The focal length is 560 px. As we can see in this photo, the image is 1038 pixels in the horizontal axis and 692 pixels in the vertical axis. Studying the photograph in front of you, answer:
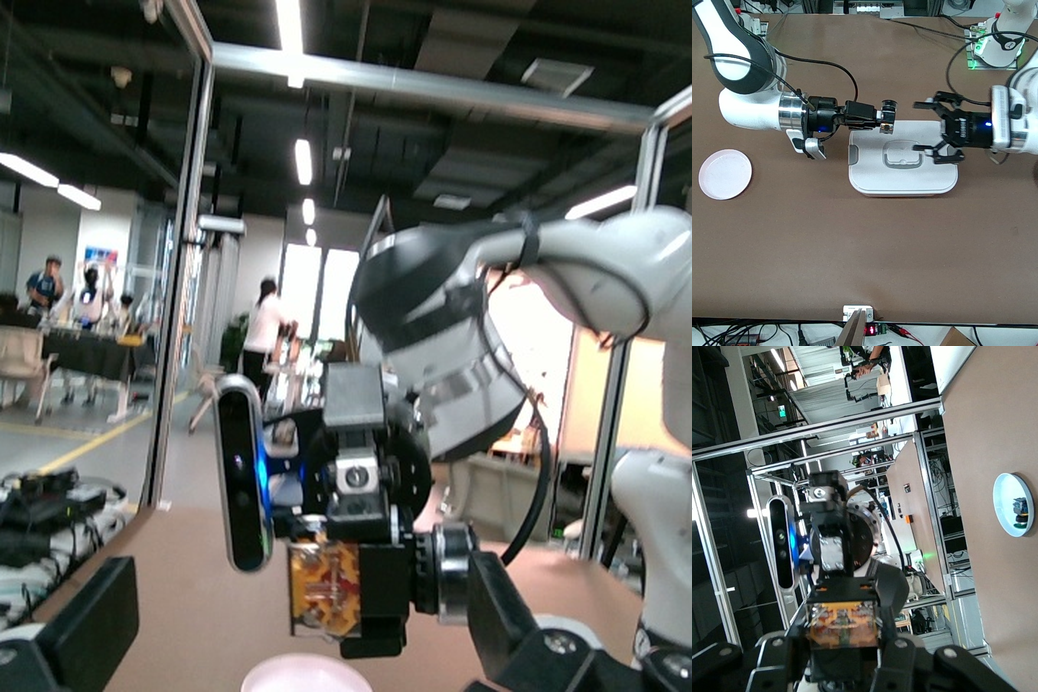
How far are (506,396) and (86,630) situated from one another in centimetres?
35.2

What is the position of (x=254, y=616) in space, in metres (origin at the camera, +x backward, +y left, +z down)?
(-0.981, 0.163, 0.481)

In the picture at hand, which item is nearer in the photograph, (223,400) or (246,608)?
(223,400)

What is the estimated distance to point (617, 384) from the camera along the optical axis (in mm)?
1485

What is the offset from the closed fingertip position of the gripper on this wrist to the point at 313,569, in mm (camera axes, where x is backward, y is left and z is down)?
(-68, 2, 29)

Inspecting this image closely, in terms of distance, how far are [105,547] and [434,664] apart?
2.360 feet

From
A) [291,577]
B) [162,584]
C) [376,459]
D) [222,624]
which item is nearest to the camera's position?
[291,577]

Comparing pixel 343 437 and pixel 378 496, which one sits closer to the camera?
pixel 378 496

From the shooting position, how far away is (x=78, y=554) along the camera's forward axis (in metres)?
1.113

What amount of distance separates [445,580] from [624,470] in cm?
76.3

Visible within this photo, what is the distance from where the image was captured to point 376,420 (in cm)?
26.6

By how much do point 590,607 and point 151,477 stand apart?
1085mm

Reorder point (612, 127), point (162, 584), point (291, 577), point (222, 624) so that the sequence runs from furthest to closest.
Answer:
point (612, 127) → point (162, 584) → point (222, 624) → point (291, 577)

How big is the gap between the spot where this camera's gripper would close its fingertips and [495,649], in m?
0.062

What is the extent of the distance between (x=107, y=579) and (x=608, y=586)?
1475mm

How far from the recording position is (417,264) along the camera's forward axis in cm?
44.2

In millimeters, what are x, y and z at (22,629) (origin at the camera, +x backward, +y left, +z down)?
(-853, 505, 442)

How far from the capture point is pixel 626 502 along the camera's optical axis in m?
0.867

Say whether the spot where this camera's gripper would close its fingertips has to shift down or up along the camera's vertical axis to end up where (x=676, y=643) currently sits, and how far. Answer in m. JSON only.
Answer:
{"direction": "down", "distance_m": 0.365}

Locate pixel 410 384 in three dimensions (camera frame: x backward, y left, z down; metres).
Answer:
(-0.434, -0.050, 0.030)

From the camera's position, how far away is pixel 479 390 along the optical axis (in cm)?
42.3

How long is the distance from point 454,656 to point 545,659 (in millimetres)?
965

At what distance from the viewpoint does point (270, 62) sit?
140.7 cm

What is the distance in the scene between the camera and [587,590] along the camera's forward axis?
4.213 feet

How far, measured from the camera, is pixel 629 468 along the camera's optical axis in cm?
86.8

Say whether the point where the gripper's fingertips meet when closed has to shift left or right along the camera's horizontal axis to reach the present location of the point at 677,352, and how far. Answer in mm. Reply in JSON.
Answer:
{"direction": "right", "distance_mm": 430}
